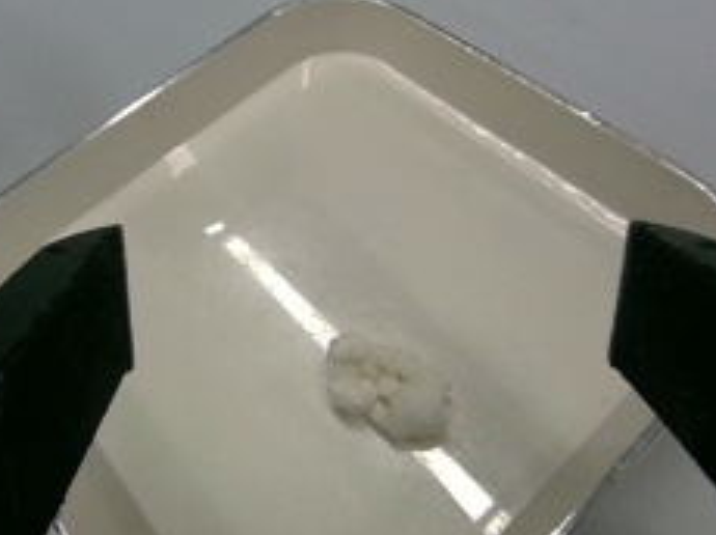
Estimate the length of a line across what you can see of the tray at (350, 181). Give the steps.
Actual size ≈ 15.2 cm
Opposite edges: (57, 530), (627, 140)
Size in the image = √((627 - 57)² + (530 - 140)²) = 691 px
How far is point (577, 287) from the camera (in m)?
0.159
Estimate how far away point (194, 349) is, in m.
0.165
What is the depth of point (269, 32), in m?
0.207
